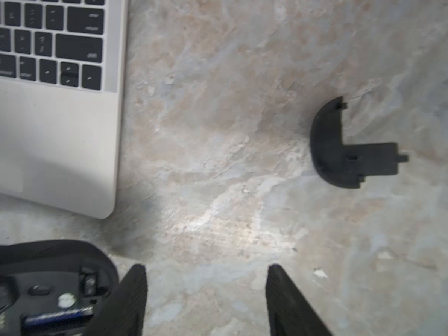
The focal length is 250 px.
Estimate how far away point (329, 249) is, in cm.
18.2
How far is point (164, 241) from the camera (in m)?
0.21
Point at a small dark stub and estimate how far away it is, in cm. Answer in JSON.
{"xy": [89, 285], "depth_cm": 16.2}
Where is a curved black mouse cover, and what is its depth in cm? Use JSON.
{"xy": [344, 146], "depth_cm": 16.8}
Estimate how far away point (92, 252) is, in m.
0.17
